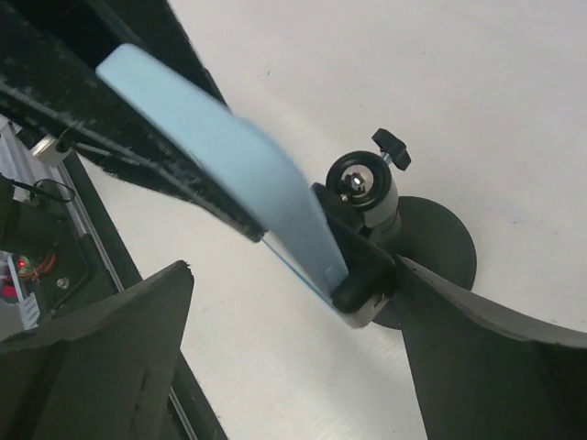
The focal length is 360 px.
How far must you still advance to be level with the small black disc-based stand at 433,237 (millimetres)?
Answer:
96 millimeters
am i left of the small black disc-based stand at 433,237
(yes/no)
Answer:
yes
